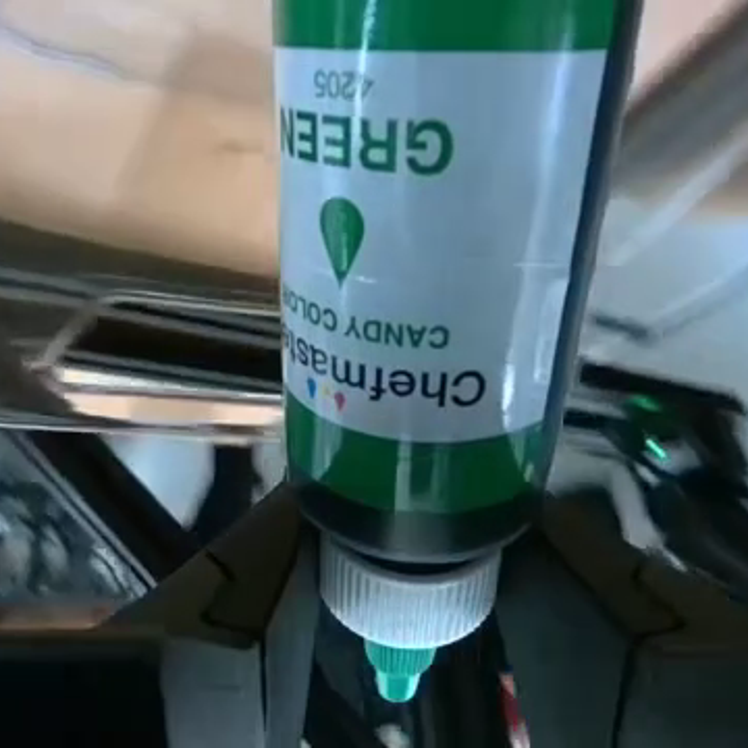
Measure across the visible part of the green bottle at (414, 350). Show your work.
Physical span ≈ 3.4 cm
Opposite edges: (283, 350), (574, 350)
Apparent span = 574 − 283 = 291 px
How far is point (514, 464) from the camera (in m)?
0.080
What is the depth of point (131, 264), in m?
0.274
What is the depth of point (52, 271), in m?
0.260
